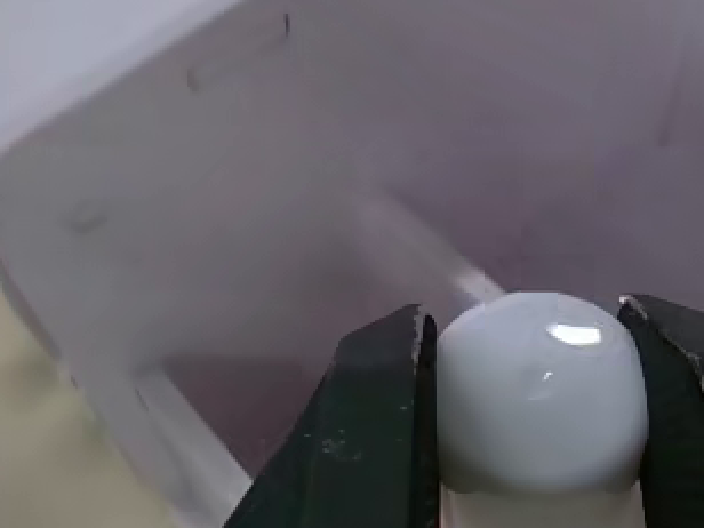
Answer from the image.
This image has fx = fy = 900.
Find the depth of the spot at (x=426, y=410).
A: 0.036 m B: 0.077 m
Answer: B
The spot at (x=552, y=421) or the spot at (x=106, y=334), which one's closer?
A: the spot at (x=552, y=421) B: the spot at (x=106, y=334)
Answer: A
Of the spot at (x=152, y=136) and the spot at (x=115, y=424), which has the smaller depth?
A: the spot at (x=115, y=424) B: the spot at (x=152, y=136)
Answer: B
